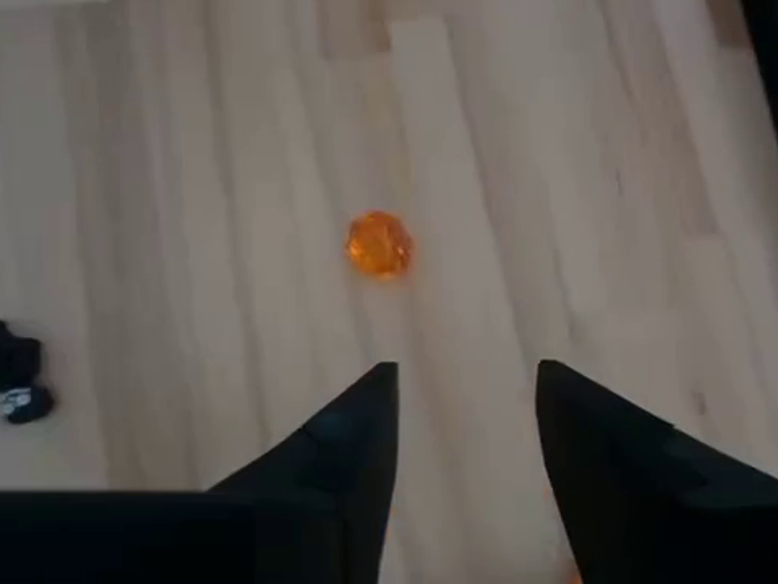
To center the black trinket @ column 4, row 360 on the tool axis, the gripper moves 13.6 cm to the left and 2.0 cm down.
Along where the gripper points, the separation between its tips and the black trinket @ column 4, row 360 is 4.9 cm.
